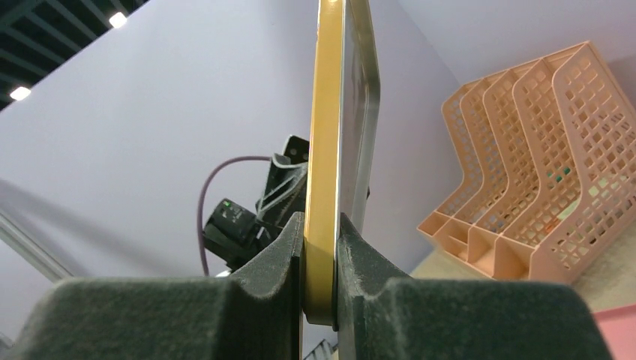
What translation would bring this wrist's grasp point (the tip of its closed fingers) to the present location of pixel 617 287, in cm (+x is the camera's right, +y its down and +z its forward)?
(41.3, 12.8, 30.1)

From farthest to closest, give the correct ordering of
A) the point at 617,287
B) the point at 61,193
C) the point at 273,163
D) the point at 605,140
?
the point at 61,193, the point at 605,140, the point at 617,287, the point at 273,163

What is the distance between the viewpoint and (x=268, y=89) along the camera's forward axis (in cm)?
78.6

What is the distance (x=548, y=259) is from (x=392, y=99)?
20.26 inches

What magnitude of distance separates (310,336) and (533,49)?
0.843 metres

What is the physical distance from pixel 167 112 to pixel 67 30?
2.423 meters

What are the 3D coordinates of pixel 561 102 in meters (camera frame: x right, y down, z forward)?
(0.347, -0.122, 0.471)

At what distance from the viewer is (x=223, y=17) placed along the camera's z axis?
758 mm

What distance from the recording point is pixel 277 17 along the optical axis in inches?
30.61

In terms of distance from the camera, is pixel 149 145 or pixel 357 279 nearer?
pixel 357 279

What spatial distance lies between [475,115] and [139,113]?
2.502 feet

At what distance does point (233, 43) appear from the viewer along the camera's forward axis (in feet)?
2.512

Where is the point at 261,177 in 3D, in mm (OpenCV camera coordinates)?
(-154, -20, 799)

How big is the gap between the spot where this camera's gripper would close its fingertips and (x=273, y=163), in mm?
228

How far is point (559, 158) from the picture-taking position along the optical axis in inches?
22.09

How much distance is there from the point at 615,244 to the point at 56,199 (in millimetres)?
1087

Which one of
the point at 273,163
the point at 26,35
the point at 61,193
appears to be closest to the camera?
the point at 273,163

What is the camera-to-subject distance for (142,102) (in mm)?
743

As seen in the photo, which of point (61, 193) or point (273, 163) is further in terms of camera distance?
point (61, 193)

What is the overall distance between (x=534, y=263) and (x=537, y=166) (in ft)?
0.586

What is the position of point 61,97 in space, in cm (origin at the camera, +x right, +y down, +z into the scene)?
(-58.6, -19.6, 71.6)

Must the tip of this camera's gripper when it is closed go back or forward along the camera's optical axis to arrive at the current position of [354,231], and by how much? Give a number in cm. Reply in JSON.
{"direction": "back", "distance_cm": 3.5}

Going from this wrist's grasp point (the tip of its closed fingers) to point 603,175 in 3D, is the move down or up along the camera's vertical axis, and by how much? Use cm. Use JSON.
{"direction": "up", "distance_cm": 3.1}

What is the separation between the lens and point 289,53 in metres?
0.787

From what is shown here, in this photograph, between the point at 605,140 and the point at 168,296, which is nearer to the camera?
the point at 168,296

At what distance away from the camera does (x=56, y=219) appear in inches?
28.87

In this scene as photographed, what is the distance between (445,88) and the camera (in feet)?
2.854
